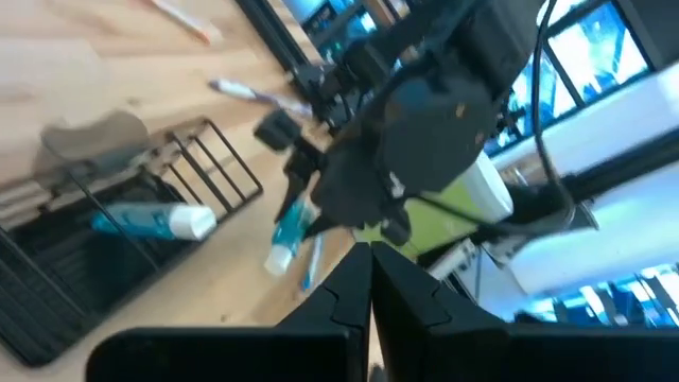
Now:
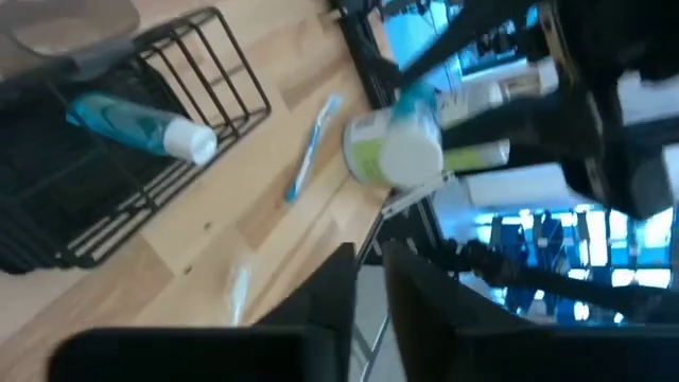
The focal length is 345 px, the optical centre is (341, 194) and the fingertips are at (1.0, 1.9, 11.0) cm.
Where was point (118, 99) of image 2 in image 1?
[134, 203]
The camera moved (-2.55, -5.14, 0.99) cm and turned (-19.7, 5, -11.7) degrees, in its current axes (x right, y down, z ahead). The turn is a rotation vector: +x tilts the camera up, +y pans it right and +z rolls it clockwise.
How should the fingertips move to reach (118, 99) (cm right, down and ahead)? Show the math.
Match in image 1: (134, 203)
Lens distortion: small
Without the rotation = (134, 203) rotated by (19.7, -5, 11.7) degrees = (88, 25)
Shift in y = 25 - 99 = -74 px
Pixels from centre = 25 - 194 = -169 px
Depth = (focal length × move down - pixels from centre × move ahead) / shift = (345 × (-5.14) - (-169) × 0.99) / (-74) = (-1773.3 - (-167.31)) / (-74) = -1605.99 / (-74) = 21.7 cm
Right of the camera ≈ -14.3 cm
Down from the camera ≈ -6.0 cm
From the fingertips = (right, down, depth) - fingertips = (-14.3, -6.0, 21.7) - (1.0, 1.9, 11.0) = (-15.3, -7.9, 10.7) cm
Is that point where the fingertips would close? no
